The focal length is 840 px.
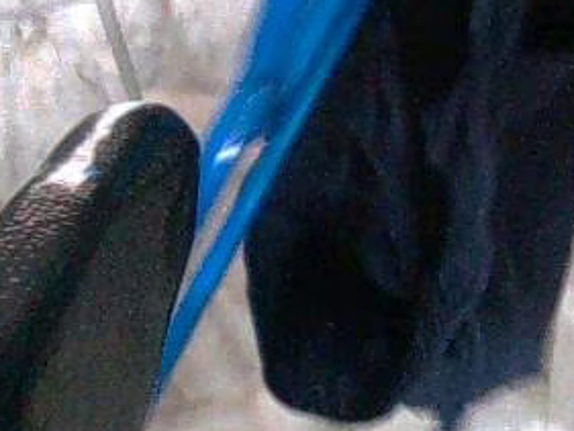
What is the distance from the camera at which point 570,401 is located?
85.0cm

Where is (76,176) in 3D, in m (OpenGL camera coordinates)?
(-0.019, 0.004, -0.081)

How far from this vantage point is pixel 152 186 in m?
0.084

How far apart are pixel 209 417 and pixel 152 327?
878 mm

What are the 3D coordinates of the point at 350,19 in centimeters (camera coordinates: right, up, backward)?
(1.1, 3.5, -14.5)

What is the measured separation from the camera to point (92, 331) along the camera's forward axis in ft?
0.241

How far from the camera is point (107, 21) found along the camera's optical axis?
1162mm

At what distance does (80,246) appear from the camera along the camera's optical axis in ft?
0.239

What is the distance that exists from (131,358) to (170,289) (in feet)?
0.040

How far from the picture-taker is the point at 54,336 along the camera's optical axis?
0.067 meters

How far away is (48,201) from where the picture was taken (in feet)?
0.255

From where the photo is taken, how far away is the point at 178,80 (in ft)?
4.033

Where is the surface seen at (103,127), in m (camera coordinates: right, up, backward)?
(-0.019, 0.009, -0.090)

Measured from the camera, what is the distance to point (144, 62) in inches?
49.96
